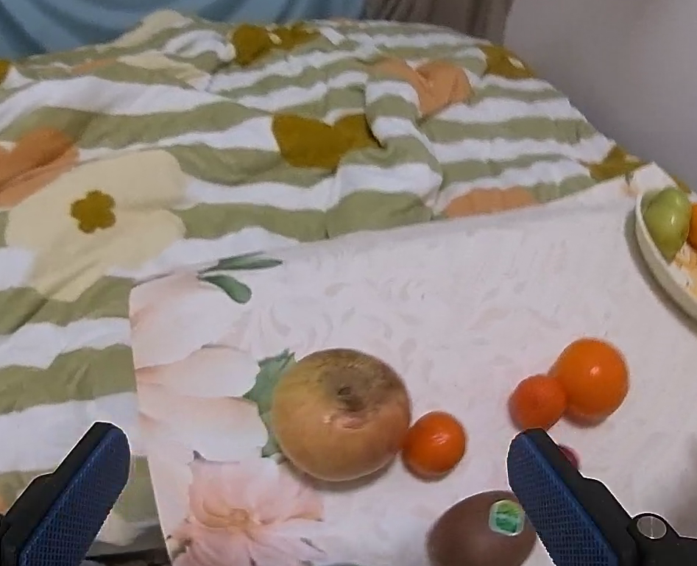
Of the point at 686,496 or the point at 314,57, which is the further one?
the point at 314,57

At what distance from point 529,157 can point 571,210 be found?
40.1 centimetres

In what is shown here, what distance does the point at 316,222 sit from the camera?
619 millimetres

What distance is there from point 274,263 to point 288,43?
2.804ft

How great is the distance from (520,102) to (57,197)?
0.940 metres

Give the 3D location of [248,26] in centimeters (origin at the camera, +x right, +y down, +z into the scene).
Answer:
(-24.7, -66.4, 101.8)

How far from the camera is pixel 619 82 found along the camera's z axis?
37.64 inches

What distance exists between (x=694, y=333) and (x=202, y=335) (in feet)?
1.443

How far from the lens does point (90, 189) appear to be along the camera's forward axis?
1.844 ft

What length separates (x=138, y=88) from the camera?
2.329ft

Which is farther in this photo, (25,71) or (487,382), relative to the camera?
(25,71)

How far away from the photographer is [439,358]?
0.301m

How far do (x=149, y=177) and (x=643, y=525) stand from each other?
0.668 metres

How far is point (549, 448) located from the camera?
0.096 m

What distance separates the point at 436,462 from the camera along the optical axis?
0.230 meters

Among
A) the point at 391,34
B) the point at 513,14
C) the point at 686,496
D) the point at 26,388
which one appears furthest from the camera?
the point at 513,14

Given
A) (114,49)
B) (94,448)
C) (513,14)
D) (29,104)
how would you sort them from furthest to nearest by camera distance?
(513,14) → (114,49) → (29,104) → (94,448)

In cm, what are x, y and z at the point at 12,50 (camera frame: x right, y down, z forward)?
(-100.5, -72.8, 96.1)

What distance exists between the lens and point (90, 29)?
1.052 m

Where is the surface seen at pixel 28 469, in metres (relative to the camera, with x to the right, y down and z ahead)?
(-0.340, 0.198, 0.365)

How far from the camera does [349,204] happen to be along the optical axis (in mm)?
593

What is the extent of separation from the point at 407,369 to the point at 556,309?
144 mm

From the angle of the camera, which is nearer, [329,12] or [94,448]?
[94,448]
